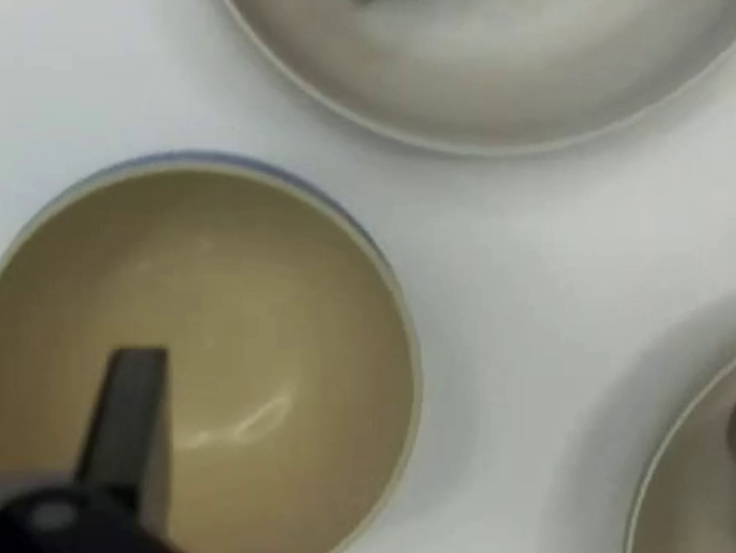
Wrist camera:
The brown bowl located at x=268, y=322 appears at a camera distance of 465mm.
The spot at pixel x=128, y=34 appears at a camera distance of 459mm.
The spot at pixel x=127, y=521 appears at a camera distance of 114mm.
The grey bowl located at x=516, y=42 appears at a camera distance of 464mm.
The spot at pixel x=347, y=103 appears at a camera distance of 431mm.
